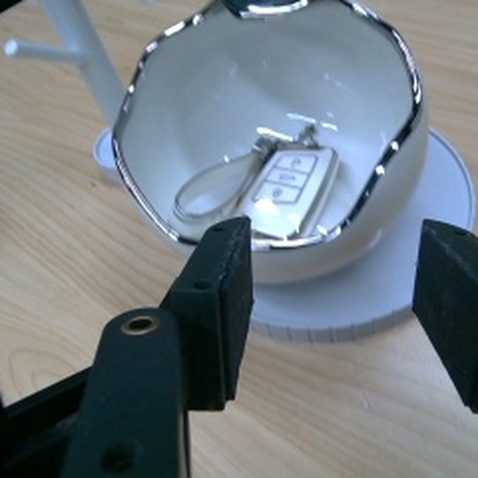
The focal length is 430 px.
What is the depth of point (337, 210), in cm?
22.3
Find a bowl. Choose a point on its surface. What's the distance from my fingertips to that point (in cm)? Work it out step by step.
Where the fingertips would meet: at (334, 264), depth ~ 11.2 cm
Bowl: at (269, 128), depth ~ 24.1 cm
Forward = object depth - fingertip depth = 24.1 - 11.2 = 12.9 cm
Right of the fingertips ~ -2.6 cm
Down from the fingertips ~ -6.8 cm
Distance = sqrt(forward**2 + right**2 + down**2) = sqrt(12.9**2 + (-2.6)**2 + (-6.8)**2) = 14.8 cm
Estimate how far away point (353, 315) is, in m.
0.202
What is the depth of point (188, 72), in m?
0.212
